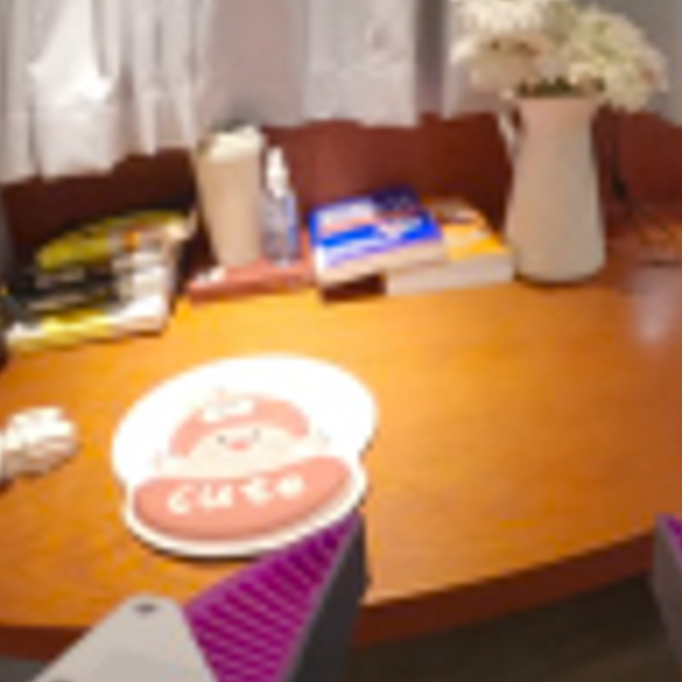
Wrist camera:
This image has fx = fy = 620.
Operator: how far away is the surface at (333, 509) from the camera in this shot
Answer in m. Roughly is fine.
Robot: 0.42 metres
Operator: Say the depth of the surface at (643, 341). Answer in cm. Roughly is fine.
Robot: 56 centimetres
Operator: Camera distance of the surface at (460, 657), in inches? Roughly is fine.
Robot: 42 inches
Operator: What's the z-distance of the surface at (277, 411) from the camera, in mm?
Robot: 533 millimetres
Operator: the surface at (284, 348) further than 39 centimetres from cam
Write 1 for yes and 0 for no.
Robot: 1
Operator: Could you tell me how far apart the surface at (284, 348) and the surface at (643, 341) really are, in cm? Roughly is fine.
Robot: 36 centimetres
